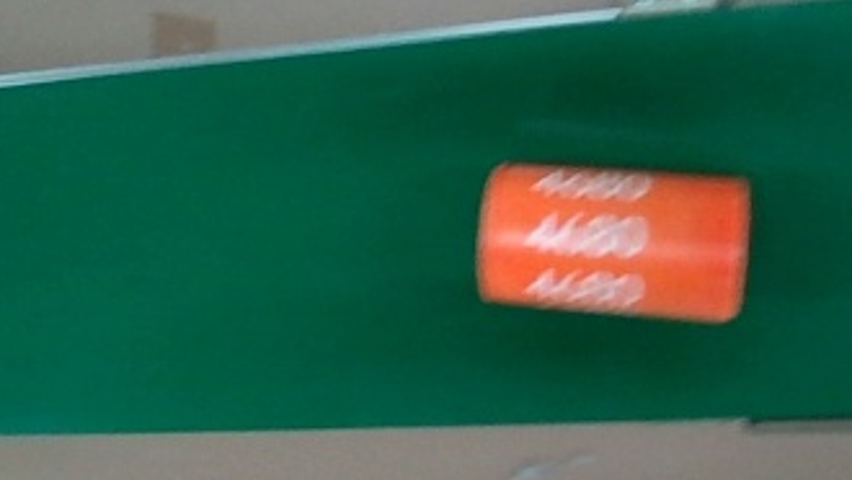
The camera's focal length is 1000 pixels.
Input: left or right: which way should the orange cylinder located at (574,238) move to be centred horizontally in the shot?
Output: Left.
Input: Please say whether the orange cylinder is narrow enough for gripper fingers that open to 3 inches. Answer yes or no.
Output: Yes.
